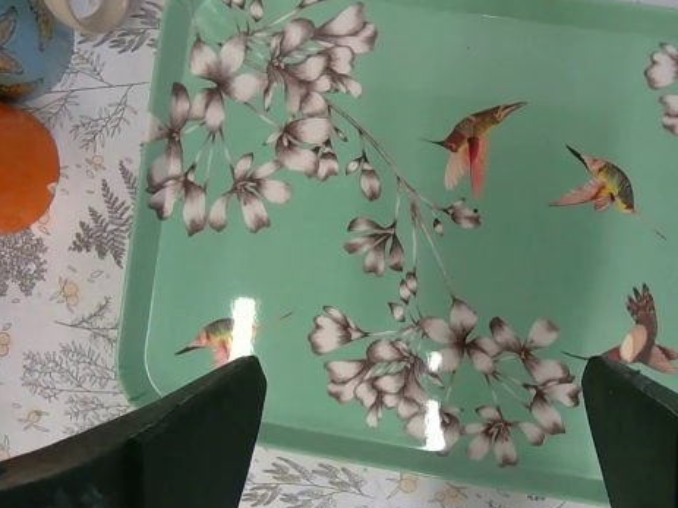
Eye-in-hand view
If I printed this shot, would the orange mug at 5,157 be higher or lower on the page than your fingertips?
In the shot, the orange mug at 5,157 appears higher than the fingertips.
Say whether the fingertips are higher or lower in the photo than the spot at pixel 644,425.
In the photo, the fingertips appear higher than the spot at pixel 644,425.
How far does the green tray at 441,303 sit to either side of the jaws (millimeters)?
12 mm to the right, more or less.
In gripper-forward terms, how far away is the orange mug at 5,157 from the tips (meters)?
Approx. 0.210 m.
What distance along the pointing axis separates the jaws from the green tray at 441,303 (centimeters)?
15.7 cm ahead.
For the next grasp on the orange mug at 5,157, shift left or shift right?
Left!
